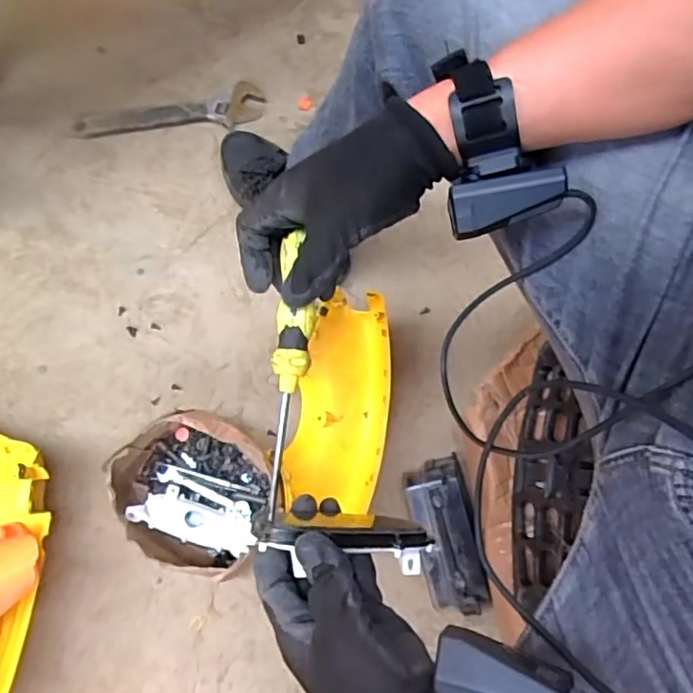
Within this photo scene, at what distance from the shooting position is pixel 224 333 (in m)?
0.821

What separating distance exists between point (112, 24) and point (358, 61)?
2.164ft

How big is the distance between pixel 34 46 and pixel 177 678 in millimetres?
978

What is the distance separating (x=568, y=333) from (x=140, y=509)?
557 millimetres

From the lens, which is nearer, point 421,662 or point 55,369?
point 421,662

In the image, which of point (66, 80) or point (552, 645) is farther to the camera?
point (66, 80)

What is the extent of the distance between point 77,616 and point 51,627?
0.033 meters

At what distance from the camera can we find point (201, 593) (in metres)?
0.747

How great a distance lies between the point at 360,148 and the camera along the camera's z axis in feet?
1.100

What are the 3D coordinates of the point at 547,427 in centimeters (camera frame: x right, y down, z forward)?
(19.7, 8.0, 55.7)

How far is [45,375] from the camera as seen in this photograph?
2.700 feet

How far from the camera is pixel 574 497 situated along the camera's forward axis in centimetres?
51.0

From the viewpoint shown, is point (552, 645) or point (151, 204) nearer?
point (552, 645)

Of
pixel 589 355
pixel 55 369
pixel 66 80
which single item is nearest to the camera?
pixel 589 355

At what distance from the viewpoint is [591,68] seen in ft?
1.022

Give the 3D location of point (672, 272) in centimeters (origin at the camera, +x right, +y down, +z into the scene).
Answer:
(20.4, -4.6, 35.5)

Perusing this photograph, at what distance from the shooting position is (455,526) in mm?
700

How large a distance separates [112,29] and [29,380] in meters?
0.578

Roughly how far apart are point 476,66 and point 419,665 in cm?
35.8

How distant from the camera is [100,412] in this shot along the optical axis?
2.635 ft

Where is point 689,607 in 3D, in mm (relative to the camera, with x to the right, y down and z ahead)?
(192, 146, 317)

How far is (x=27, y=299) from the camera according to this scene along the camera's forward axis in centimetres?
84.9

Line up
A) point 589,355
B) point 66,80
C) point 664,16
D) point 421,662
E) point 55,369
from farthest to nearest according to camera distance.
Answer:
1. point 66,80
2. point 55,369
3. point 589,355
4. point 421,662
5. point 664,16
